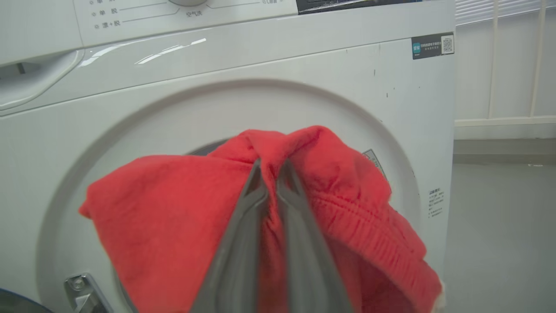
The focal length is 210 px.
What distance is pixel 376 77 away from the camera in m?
0.243

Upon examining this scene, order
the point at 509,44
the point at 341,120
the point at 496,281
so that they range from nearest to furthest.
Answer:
the point at 341,120, the point at 496,281, the point at 509,44

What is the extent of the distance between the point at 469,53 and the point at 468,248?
4.737ft

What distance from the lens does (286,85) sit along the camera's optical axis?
0.225 meters

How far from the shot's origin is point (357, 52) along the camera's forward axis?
23.2 cm

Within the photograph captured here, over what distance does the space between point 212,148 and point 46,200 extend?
0.165 metres

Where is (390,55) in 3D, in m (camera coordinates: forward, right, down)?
(0.241, 0.129, -0.109)

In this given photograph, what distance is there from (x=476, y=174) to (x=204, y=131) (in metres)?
1.544

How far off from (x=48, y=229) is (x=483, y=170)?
174.0cm

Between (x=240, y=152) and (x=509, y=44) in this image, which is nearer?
(x=240, y=152)

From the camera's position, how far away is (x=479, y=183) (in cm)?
110.5

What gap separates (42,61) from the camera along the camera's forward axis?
174mm

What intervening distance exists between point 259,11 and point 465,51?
6.444ft

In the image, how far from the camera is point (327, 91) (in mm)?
235

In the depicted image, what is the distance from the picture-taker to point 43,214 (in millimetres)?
201

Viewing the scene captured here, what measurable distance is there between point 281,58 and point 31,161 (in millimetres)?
254

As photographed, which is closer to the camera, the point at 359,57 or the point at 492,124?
the point at 359,57

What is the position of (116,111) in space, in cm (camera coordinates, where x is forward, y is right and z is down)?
(19.5, -14.6, -3.7)

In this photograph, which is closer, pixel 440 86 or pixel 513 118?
pixel 440 86

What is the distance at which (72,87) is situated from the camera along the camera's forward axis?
0.183m

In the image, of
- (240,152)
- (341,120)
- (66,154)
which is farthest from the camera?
(341,120)

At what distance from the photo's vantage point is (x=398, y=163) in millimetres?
292

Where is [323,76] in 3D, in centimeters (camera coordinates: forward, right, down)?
(22.9, 5.1, -8.0)
